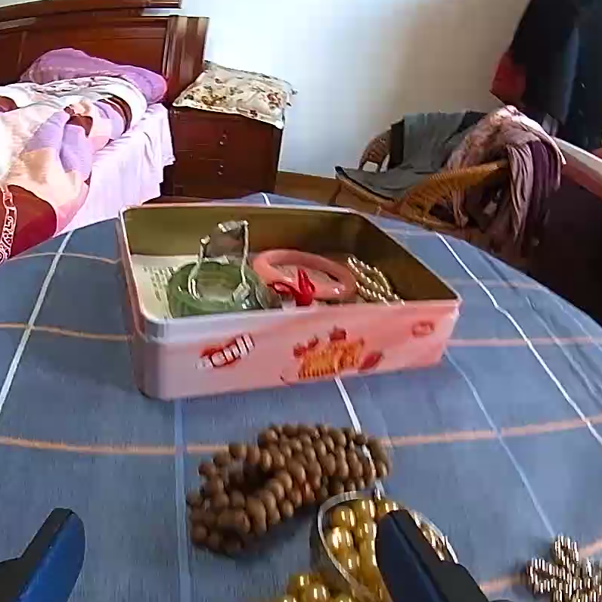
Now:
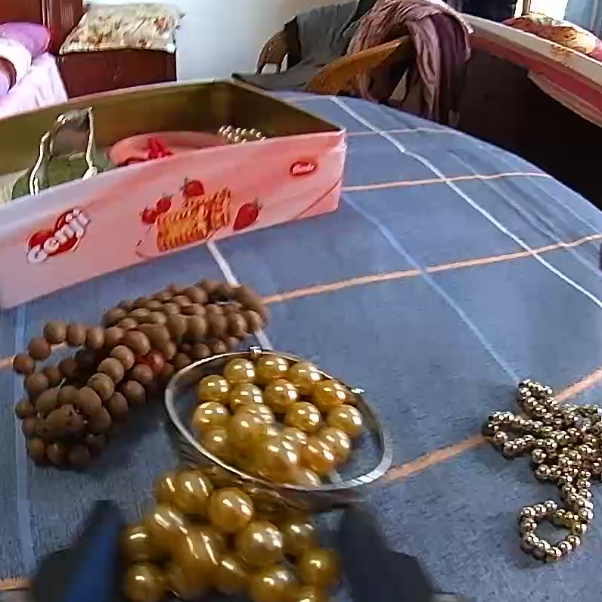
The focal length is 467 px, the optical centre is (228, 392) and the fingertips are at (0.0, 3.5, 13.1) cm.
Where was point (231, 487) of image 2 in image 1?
[344, 594]
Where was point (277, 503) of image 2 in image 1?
out of view
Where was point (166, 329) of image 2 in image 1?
[319, 465]
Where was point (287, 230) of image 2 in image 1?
[399, 377]
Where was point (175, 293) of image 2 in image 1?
[322, 432]
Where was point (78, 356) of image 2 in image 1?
[245, 470]
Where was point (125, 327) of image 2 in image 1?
[284, 454]
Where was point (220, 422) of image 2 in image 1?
[349, 548]
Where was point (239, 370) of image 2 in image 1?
[365, 509]
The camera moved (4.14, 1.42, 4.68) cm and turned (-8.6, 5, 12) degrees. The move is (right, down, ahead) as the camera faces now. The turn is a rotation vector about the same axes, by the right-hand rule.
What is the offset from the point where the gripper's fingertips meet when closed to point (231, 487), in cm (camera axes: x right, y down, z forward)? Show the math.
In image 1: (344, 594)
Lens distortion: too large to triangulate
Estimated depth ≈ 11.1 cm
Right of the camera = (x - centre x) · depth / focal length = (231 - 228) · 11.1 / 467 = 0.1 cm
Down from the camera = (y - centre y) · depth / focal length = (487 - 392) · 11.1 / 467 = 2.3 cm
Offset = (right, down, depth) - fingertips = (0.1, 2.3, 11.1) - (0.0, 3.5, 13.1) = (0.1, -1.2, -2.0) cm
Between the fingers? maybe
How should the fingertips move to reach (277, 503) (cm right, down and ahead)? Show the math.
In image 1: out of view, so can't triangulate
Estimated depth ≈ 11.1 cm
Right of the camera = (x - centre x) · depth / focal length = (277 - 228) · 11.1 / 467 = 1.2 cm
Down from the camera = (y - centre y) · depth / focal length = (503 - 392) · 11.1 / 467 = 2.6 cm
Offset = (right, down, depth) - fingertips = (1.2, 2.6, 11.1) - (0.0, 3.5, 13.1) = (1.2, -0.9, -2.0) cm
Between the fingers? maybe
